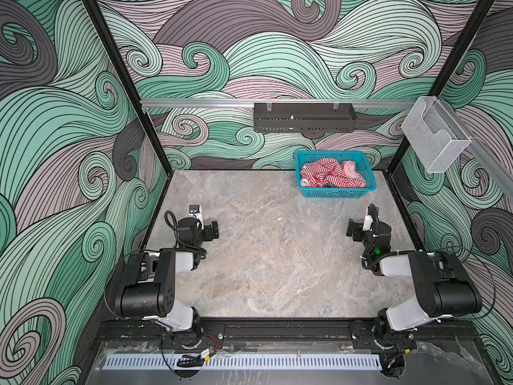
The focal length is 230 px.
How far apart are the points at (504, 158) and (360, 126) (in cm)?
51.6
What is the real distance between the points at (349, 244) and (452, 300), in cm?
51.8
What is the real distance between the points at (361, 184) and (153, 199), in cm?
100.0
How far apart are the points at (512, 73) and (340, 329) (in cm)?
91.6
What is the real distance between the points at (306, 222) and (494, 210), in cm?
61.5
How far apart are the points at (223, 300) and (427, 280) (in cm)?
63.5
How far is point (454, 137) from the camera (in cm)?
80.2
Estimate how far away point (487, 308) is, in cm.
73.0
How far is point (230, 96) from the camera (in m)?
0.963
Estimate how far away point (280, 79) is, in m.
0.904
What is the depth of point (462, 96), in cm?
82.3
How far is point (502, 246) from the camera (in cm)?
68.1
